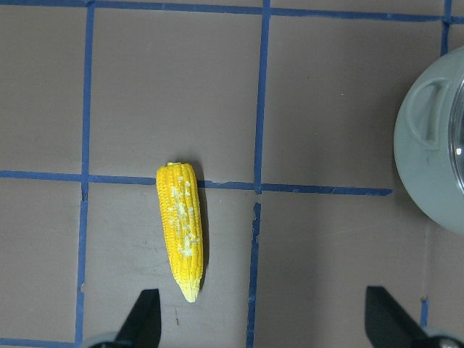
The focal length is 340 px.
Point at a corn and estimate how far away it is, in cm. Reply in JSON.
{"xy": [176, 180], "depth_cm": 41.9}
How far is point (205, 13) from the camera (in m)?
0.46
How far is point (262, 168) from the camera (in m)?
0.46
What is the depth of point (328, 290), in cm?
46.3
